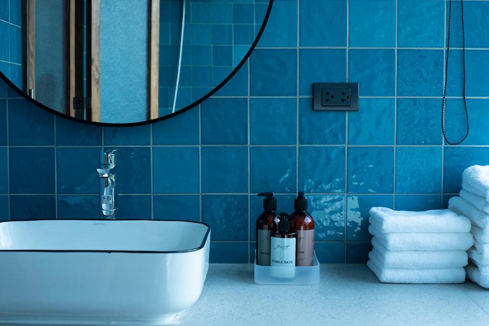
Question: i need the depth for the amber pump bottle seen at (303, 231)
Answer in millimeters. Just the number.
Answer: 1691

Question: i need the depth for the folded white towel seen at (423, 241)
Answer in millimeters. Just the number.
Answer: 1678

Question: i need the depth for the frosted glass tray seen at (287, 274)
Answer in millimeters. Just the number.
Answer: 1664

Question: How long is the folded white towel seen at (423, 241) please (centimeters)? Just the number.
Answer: 24.0

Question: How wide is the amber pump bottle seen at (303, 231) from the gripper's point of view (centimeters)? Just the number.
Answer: 5.5

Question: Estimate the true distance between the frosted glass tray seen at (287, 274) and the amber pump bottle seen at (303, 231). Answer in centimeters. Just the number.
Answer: 11.1

